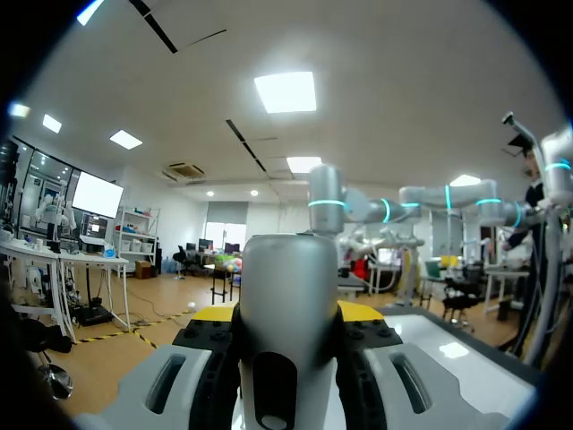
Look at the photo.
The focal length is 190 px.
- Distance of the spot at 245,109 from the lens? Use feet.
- 6.7 ft.
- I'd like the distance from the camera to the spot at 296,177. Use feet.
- 13.7 ft.
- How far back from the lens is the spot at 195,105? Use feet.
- 6.0 ft.
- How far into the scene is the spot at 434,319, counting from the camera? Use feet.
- 1.7 ft.
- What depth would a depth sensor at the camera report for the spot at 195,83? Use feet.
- 4.9 ft.
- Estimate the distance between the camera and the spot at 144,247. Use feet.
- 11.7 ft.
